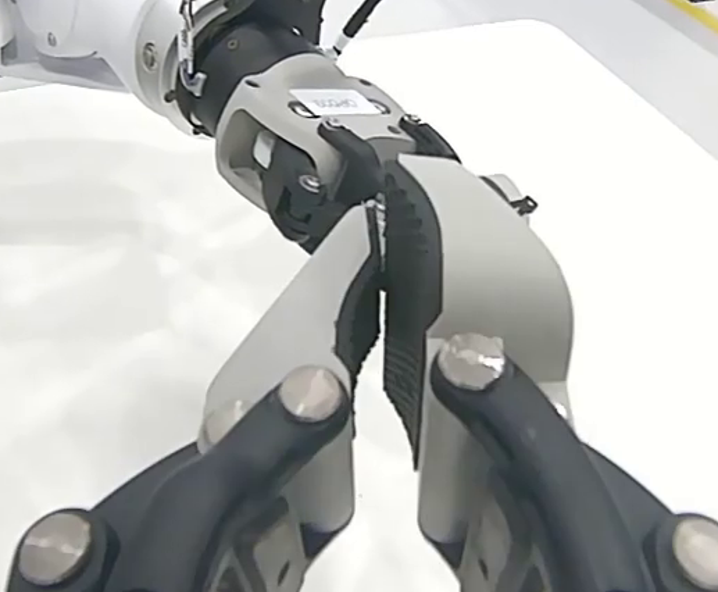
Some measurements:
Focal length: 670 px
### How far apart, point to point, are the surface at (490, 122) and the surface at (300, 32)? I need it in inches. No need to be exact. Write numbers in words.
Twelve inches

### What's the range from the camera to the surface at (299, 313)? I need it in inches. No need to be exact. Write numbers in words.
Four inches

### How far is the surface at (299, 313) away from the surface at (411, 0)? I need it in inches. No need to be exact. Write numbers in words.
Seventy-six inches

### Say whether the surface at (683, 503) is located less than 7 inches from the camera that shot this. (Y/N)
N

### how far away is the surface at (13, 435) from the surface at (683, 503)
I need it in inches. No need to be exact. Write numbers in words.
Thirteen inches

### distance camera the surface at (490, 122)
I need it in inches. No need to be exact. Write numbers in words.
Twenty-one inches

